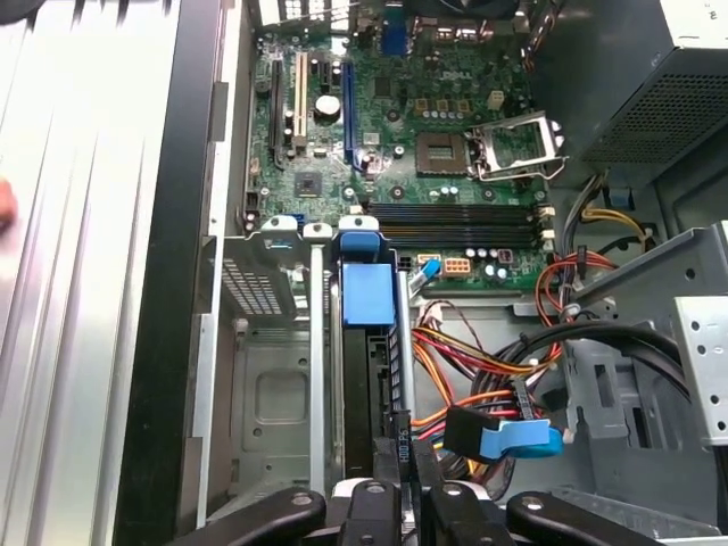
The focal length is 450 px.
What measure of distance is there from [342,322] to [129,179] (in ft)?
0.923

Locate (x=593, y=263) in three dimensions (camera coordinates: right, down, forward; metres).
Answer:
(0.160, -0.011, 0.313)

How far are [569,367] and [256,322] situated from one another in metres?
0.217

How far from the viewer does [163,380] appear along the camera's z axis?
155 mm

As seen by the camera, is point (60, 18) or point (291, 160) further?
point (60, 18)

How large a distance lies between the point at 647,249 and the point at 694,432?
0.147m

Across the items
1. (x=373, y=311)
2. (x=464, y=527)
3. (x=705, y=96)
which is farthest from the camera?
(x=705, y=96)

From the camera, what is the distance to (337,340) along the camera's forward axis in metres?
0.187

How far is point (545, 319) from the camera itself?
32.9 cm

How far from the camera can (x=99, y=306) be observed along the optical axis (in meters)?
0.336

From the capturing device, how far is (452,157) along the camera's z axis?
14.88 inches

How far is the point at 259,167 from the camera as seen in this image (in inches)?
14.16

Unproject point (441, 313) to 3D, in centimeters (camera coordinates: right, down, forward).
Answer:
(6.0, 2.7, 34.5)

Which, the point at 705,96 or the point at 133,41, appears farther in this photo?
the point at 133,41

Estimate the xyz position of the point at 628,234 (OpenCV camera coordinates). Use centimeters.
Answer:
(22.4, -3.7, 37.8)

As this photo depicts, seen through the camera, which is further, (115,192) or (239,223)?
(115,192)

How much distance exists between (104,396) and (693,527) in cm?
34.7

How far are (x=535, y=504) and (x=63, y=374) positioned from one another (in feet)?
1.093

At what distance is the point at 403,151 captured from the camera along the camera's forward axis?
374mm

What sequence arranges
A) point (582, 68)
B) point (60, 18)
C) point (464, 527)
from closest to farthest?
point (464, 527) → point (582, 68) → point (60, 18)

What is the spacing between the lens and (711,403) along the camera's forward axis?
180mm

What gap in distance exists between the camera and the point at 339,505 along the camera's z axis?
0.371 ft

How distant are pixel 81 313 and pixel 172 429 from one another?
0.236 metres
